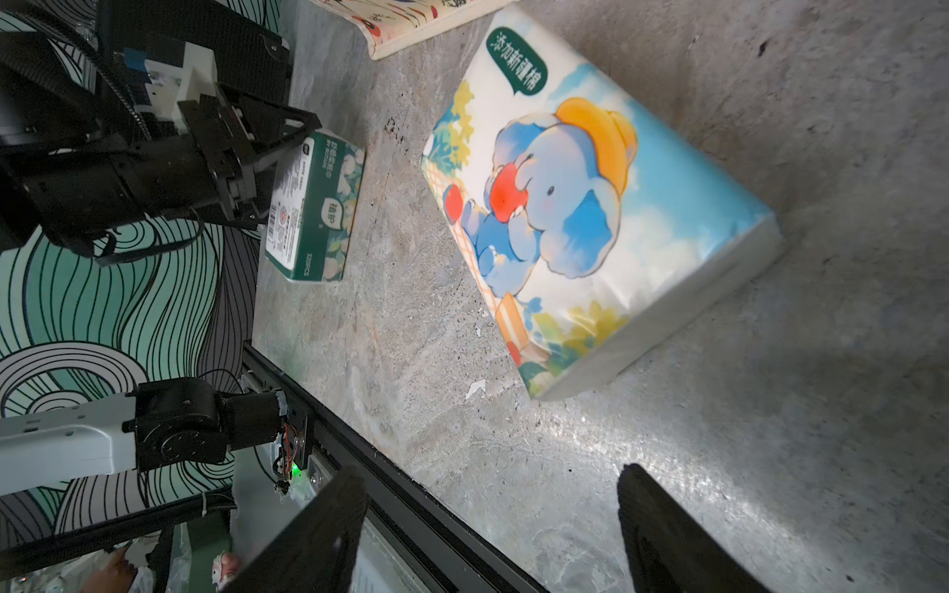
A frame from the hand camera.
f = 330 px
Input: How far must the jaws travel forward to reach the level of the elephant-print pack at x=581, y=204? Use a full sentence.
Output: The forward offset of the elephant-print pack at x=581, y=204 from the gripper's fingertips along the gripper's axis is 5.3 cm.
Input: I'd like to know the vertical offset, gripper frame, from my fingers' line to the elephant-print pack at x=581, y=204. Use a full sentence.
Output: In the wrist camera image, the vertical offset of the elephant-print pack at x=581, y=204 from the gripper's pointing line is 6.2 cm up.
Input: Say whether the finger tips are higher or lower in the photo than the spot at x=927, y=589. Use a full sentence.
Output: The finger tips are higher in the photo.
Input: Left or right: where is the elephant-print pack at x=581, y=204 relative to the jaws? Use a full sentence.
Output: For alignment with the elephant-print pack at x=581, y=204, the direction of travel is right.
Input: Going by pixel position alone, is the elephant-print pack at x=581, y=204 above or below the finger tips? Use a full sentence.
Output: The elephant-print pack at x=581, y=204 appears above the finger tips in the picture.
